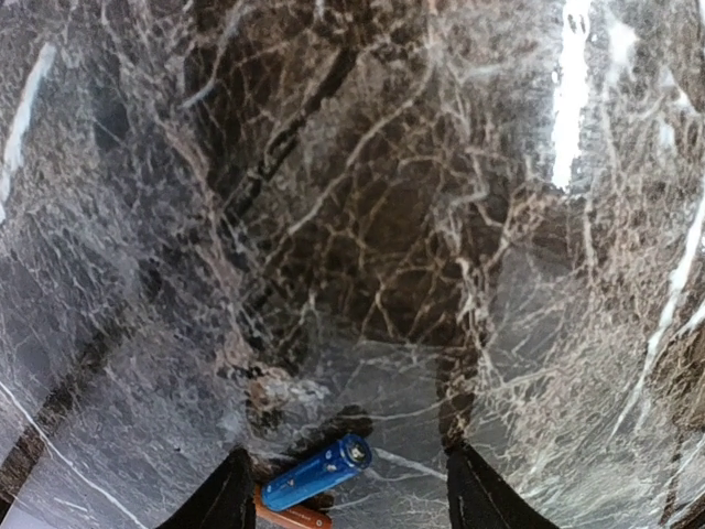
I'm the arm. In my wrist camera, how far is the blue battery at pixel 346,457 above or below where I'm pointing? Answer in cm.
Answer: 1.0cm up
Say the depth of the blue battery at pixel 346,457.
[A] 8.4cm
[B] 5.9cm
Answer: [A] 8.4cm
